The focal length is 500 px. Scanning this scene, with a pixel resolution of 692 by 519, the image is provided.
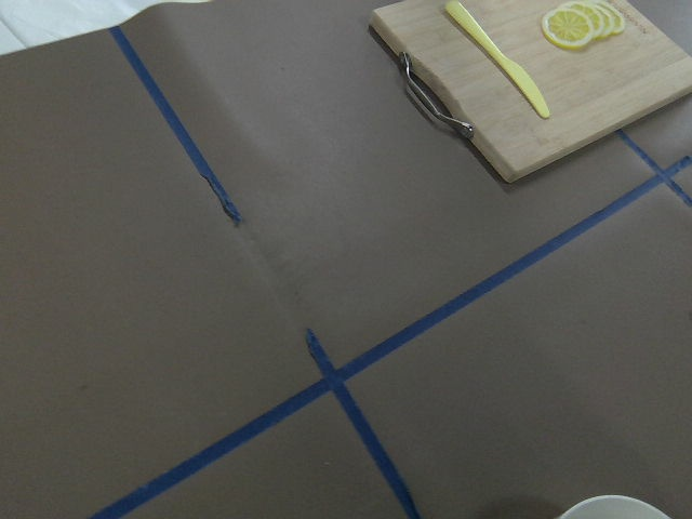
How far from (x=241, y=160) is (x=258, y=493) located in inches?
10.19

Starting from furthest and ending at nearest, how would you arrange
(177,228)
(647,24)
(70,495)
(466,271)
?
(647,24), (466,271), (177,228), (70,495)

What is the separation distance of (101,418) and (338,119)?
313mm

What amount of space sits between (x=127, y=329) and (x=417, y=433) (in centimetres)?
21.3

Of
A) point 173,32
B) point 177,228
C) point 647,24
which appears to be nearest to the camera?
point 177,228

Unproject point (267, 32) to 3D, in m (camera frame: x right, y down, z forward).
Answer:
(-0.079, -0.230, 0.503)

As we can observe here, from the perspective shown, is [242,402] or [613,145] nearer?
[242,402]

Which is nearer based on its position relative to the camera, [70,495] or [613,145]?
[70,495]

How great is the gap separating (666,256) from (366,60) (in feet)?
1.125

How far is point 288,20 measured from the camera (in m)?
0.516

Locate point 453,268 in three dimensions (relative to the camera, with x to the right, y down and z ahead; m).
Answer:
(0.088, 0.005, 0.414)

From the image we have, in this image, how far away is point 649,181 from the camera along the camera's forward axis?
502 mm

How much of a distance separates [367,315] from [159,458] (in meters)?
0.170

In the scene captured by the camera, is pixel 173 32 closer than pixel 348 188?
No

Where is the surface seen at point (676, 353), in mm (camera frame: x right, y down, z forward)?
(273, 75, 415)

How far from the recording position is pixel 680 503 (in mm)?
358

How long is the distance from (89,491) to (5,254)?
176 mm

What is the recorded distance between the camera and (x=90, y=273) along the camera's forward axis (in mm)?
359

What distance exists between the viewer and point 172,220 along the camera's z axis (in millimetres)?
390

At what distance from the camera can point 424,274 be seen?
40.6cm

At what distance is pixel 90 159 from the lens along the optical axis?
40.2cm

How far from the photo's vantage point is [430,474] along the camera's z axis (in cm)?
33.8

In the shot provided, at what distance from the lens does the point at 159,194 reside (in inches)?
15.68
